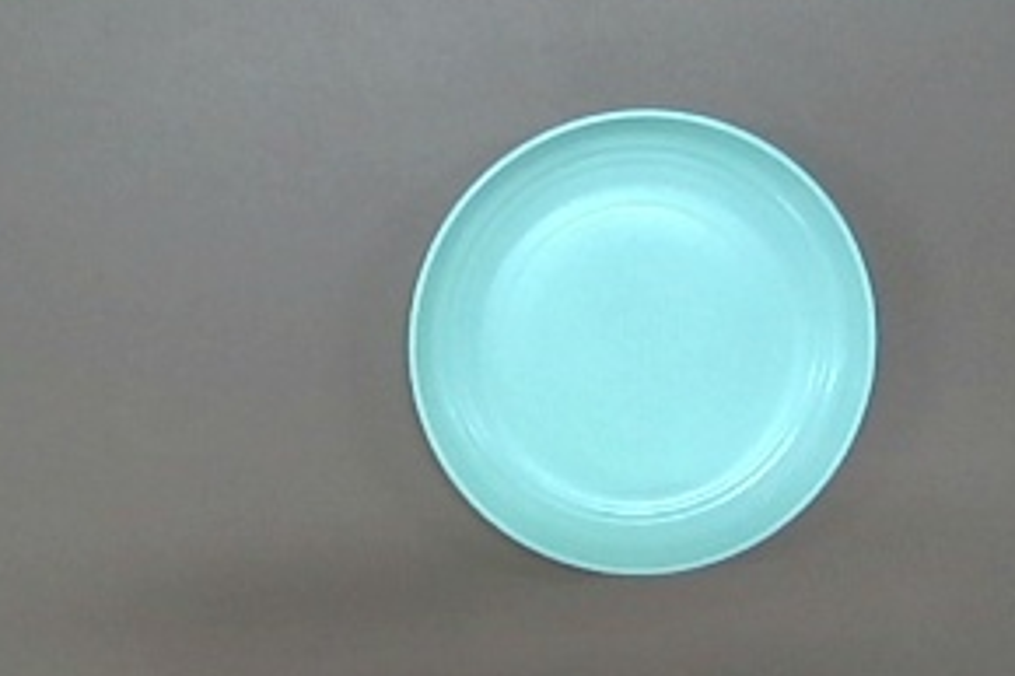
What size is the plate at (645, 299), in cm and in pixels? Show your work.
Physical size ≈ 19.7 cm
Edges: (642, 110), (642, 572)
Size in the image = 572 − 110 = 462 px
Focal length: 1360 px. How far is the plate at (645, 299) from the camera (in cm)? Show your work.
Depth = focal length × physical size / size in the image = 1360 × 19.7 / 462 = 58.0 cm
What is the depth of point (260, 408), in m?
0.601
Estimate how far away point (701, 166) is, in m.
0.572
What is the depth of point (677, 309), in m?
0.588
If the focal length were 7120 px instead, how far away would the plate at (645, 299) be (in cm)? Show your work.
Depth = focal length × physical size / size in the image = 7120 × 19.7 / 462 = 303.6 cm
